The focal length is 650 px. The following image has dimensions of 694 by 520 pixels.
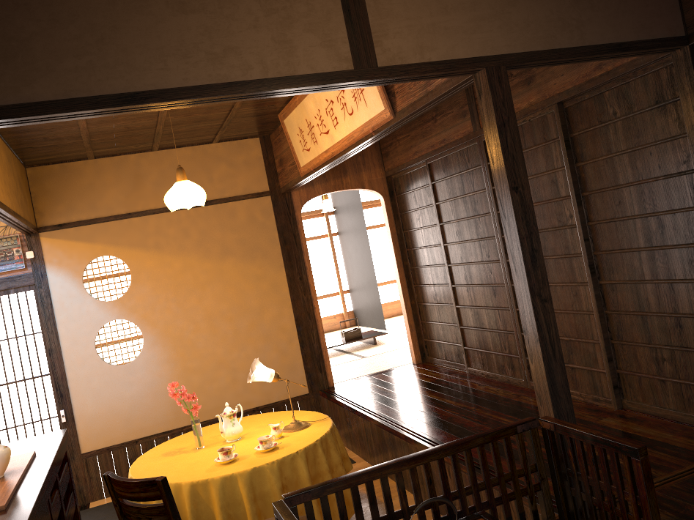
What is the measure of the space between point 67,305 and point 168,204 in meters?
1.27

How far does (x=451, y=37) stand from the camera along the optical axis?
2.76 meters

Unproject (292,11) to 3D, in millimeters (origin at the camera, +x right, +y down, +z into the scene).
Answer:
(-214, -980, 2534)

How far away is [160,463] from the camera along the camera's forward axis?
13.3ft

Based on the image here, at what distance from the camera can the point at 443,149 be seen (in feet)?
18.3

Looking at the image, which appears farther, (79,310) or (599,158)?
(79,310)

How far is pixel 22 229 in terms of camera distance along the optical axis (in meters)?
5.33

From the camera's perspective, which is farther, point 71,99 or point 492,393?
point 492,393

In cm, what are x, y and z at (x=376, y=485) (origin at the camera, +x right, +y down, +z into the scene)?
(22, 168, 491)

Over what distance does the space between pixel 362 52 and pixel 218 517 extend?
2534 millimetres

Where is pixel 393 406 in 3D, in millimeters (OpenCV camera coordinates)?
(383, 1196, 5355)

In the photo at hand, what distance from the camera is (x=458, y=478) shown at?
8.63 ft

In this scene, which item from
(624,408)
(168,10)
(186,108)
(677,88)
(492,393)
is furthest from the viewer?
(492,393)

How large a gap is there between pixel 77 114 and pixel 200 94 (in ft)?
1.45

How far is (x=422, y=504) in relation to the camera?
6.94ft

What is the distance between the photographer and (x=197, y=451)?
4161mm

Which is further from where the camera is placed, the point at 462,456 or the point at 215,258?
the point at 215,258

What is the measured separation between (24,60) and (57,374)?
4178 millimetres

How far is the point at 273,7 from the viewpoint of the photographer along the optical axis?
251cm

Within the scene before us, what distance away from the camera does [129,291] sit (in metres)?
5.97

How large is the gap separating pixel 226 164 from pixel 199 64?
396 cm

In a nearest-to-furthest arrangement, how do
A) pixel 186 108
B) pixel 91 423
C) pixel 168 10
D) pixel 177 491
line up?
pixel 168 10, pixel 177 491, pixel 186 108, pixel 91 423

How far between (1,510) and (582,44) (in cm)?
329
